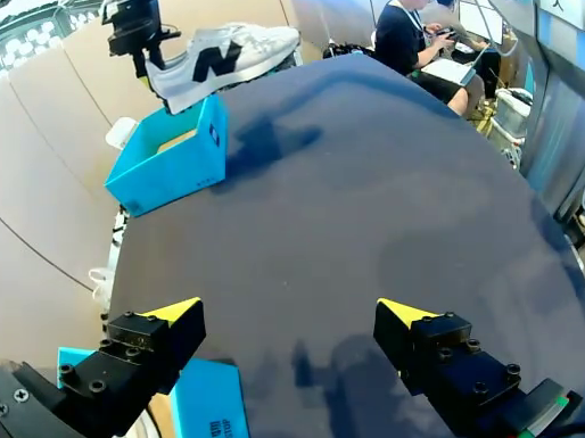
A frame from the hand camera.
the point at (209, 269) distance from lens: 42 centimeters
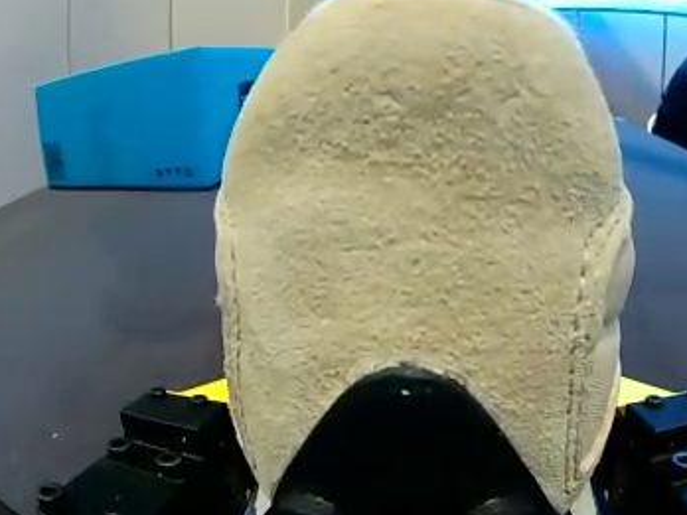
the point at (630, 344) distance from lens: 15 centimeters
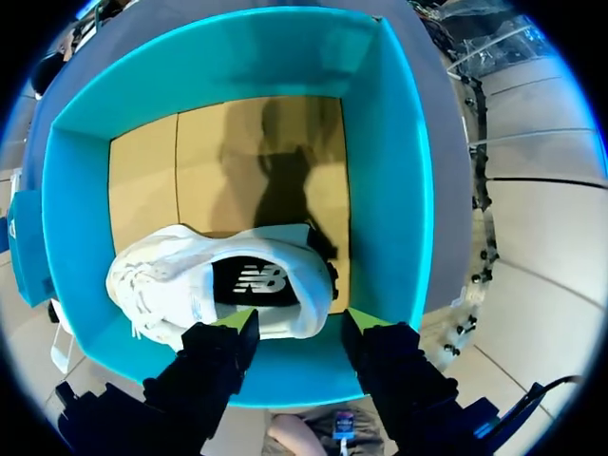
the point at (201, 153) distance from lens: 21 centimeters
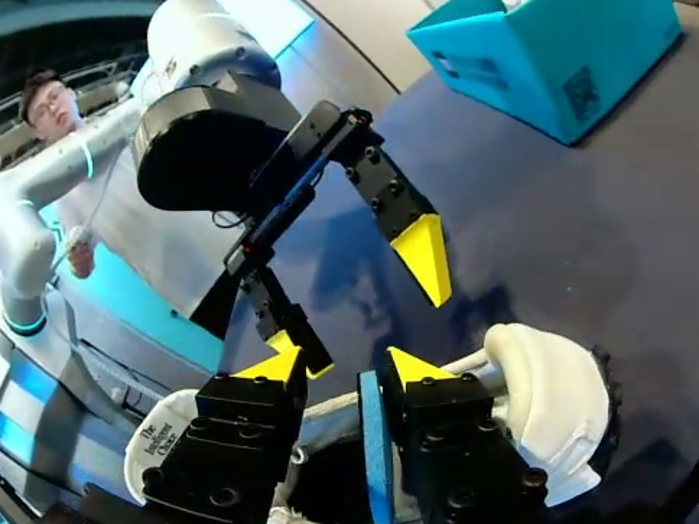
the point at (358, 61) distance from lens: 153 centimeters
